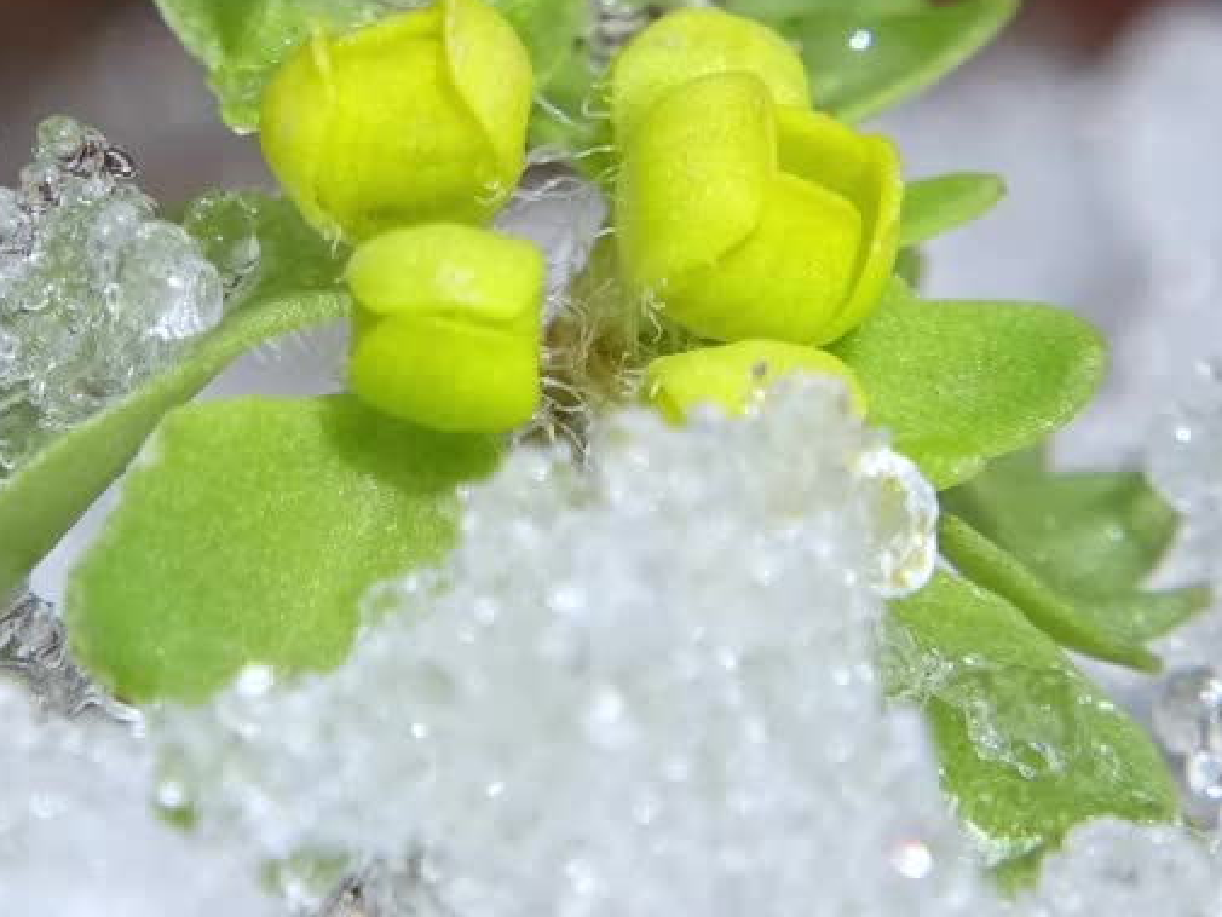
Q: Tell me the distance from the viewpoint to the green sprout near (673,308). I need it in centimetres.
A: 4.7
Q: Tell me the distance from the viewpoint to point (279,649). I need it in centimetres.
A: 4.5
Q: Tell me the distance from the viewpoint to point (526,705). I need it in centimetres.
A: 4.4
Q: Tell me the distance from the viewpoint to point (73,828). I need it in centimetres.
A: 4.3
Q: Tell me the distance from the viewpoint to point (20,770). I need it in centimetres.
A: 4.4
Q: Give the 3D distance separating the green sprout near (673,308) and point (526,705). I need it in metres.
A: 0.005
